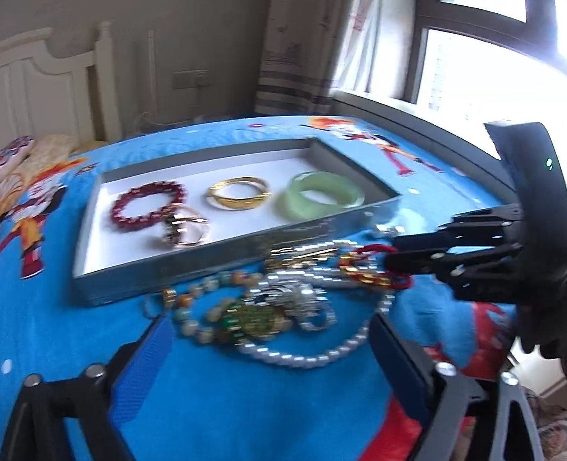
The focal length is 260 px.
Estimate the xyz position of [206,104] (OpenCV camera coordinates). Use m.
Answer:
(-0.350, -0.598, 1.066)

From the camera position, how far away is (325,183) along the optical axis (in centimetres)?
27.9

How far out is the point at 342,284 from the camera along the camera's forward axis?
0.18 m

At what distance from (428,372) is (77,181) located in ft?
1.41

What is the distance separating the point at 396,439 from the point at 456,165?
0.56 meters

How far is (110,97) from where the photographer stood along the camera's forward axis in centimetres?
78.3

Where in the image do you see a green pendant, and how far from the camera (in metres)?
[255,319], 0.142 metres

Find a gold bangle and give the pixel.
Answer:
(238,192)

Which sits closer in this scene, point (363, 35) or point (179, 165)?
point (179, 165)

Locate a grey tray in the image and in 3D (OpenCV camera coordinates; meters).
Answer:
(197,261), at (-0.057, 0.020, 0.162)

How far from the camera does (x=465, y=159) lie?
442 mm

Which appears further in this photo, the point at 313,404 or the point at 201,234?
the point at 201,234

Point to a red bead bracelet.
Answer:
(147, 207)

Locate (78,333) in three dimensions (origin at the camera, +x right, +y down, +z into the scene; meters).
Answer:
(-0.140, 0.068, 0.122)

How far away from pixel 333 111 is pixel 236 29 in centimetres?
66.0

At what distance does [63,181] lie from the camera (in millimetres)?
283

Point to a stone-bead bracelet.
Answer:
[189, 315]

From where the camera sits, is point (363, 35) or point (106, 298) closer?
point (106, 298)

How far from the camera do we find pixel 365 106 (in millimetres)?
666

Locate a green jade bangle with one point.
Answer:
[324,197]

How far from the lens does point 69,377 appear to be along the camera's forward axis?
9.7 cm

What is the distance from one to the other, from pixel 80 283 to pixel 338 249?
0.637 ft

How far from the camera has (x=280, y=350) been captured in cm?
14.0
